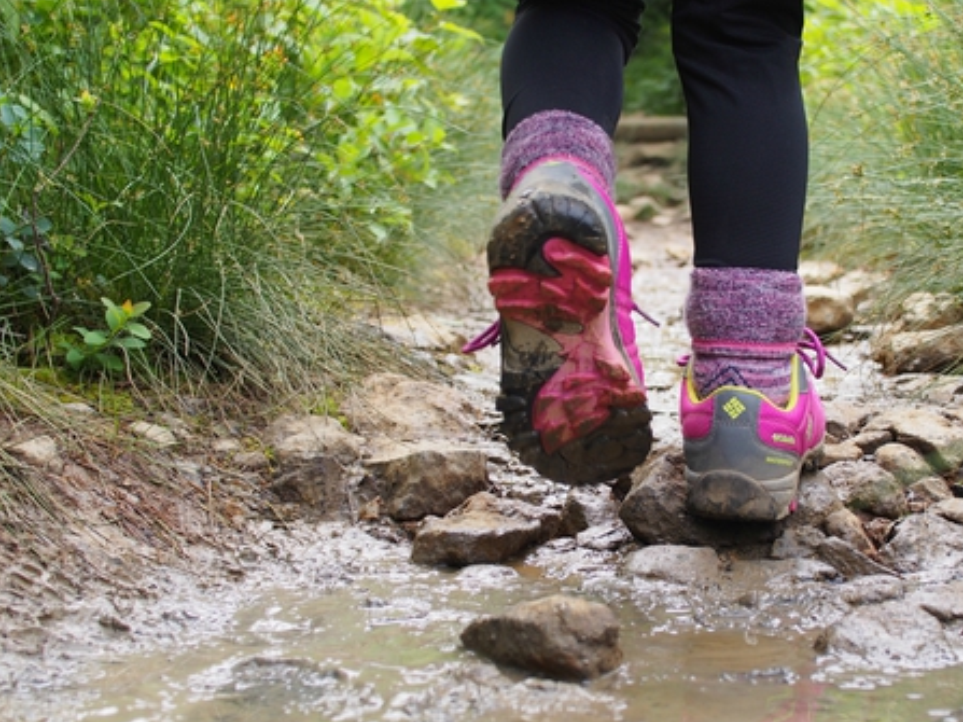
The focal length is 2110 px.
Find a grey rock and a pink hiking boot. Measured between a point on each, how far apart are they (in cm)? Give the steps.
Grey rock: at (673, 516), depth ≈ 134.3 cm
Pink hiking boot: at (565, 326), depth ≈ 123.5 cm
Offset across the image ≈ 13.5 cm
Depth offset = 134.3 - 123.5 = 10.8 cm
Straight-line distance = sqrt(offset across the image^2 + depth offset^2) = sqrt(13.5^2 + 10.8^2) = 17.3 cm
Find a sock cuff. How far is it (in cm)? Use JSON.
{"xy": [556, 145], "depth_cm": 127.1}
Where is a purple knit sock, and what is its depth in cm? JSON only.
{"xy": [744, 328], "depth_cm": 129.2}
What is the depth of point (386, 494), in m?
1.419
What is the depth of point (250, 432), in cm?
147.9
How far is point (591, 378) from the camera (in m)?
1.238
